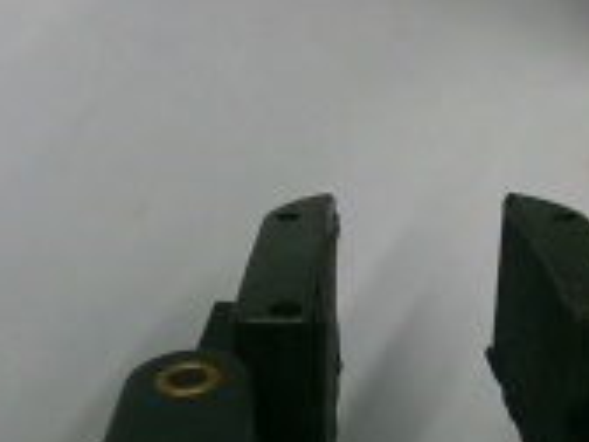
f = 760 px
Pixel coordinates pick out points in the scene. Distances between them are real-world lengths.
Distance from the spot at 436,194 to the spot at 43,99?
Measured point to point, the spot at 43,99 and the spot at 436,194 are 3.0 inches apart.
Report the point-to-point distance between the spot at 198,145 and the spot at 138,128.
distance from the spot at 198,145 to the spot at 138,128 is roughly 0.5 inches
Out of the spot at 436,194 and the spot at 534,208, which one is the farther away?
Of the spot at 436,194 and the spot at 534,208, the one sitting further away is the spot at 436,194.
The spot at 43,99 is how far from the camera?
The camera is separated from the spot at 43,99 by 6.0 inches.
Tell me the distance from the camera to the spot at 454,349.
The spot at 454,349 sits 5.2 inches from the camera.
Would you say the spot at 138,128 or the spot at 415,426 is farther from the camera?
In this photo, of the spot at 138,128 and the spot at 415,426, the more distant one is the spot at 138,128.
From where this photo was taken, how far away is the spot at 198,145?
The range from the camera to the spot at 198,145 is 5.9 inches.
